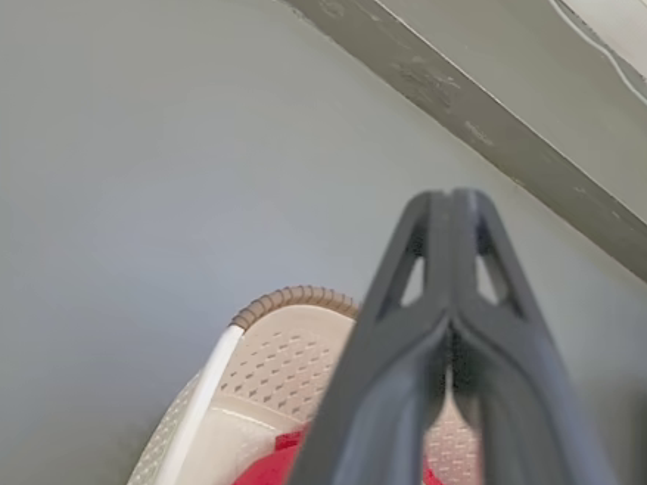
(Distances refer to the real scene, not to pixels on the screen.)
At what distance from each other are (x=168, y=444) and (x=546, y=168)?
1.969ft

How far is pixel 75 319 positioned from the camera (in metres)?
0.518

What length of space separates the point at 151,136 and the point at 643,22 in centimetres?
78.0

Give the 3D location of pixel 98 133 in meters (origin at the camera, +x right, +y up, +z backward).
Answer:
(-0.176, 0.088, -0.588)

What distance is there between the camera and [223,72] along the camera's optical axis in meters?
0.683

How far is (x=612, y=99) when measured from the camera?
3.120ft

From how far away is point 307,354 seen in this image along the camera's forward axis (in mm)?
506

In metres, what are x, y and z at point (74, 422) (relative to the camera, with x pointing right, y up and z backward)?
(-0.156, -0.113, -0.490)

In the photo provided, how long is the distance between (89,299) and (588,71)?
0.728m

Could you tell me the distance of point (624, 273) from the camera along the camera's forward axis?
2.968 ft

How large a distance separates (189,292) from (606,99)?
65.7cm

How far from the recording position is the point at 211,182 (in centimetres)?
62.6

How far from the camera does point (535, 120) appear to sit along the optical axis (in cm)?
81.2

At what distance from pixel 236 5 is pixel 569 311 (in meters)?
0.498

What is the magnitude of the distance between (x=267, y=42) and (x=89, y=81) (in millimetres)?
199

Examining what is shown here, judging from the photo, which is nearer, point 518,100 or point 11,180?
point 11,180

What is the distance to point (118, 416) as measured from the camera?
505 mm

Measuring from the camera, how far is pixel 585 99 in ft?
2.986

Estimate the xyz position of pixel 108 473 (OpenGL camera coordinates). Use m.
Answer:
(-0.133, -0.144, -0.486)
